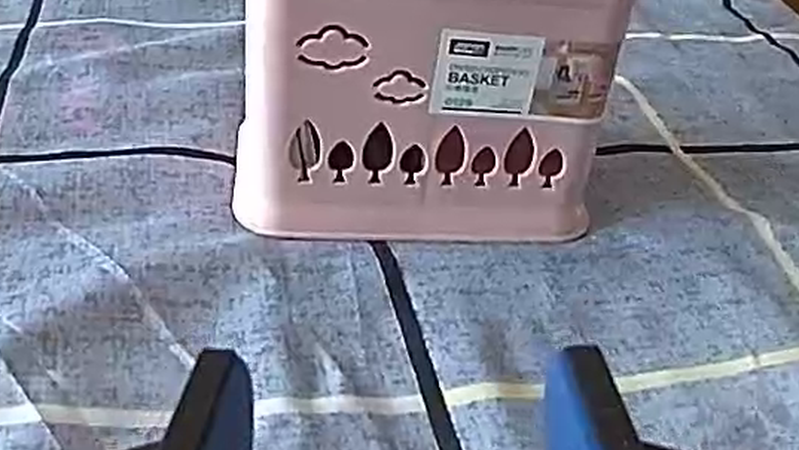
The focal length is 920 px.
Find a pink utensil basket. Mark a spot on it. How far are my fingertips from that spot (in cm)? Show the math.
Where the fingertips would meet: pixel (391, 376), depth: about 13.1 cm
Pink utensil basket: pixel (409, 103), depth: about 33.9 cm
Ahead = object depth - fingertip depth = 33.9 - 13.1 = 20.8 cm
Right of the fingertips: about 0.6 cm
Down from the fingertips: about -4.7 cm
Total distance = sqrt(ahead^2 + right^2 + down^2) = sqrt(20.8^2 + 0.6^2 + (-4.7)^2) = 21.3 cm
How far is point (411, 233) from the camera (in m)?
0.363
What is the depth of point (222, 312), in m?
0.309
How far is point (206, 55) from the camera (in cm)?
48.0
